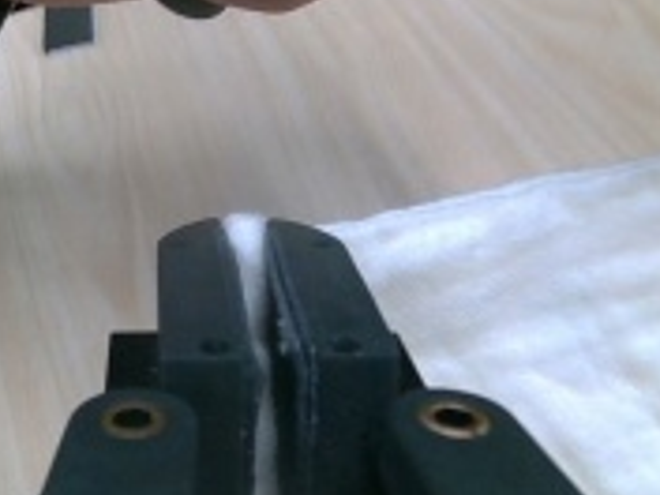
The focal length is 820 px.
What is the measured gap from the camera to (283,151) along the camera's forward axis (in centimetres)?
27.6

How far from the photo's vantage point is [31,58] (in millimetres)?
320

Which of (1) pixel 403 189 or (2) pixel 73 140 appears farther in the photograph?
(2) pixel 73 140

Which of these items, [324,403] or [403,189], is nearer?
[324,403]

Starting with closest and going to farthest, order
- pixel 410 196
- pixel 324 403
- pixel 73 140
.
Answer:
pixel 324 403
pixel 410 196
pixel 73 140

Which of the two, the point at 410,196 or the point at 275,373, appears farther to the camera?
the point at 410,196

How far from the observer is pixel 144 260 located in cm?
25.0

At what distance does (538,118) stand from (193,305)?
0.702ft

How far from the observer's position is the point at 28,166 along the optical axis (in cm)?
28.0

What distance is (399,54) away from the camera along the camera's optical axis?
0.994ft

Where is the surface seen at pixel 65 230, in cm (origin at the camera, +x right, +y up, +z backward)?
(-8.7, 0.6, -25.9)

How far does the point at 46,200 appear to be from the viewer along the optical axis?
0.269m

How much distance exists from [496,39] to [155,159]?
0.129 metres

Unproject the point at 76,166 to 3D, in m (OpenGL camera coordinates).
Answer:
(-0.089, 0.029, -0.279)

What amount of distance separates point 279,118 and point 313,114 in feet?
0.038

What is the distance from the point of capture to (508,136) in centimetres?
27.3

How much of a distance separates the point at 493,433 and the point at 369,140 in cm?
21.1

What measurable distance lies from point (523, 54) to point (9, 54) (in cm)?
20.0

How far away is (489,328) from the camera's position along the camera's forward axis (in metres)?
0.214

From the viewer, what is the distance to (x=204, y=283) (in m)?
0.090

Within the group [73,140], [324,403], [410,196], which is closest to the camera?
[324,403]

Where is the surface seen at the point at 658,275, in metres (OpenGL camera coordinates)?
(0.079, -0.007, -0.220)
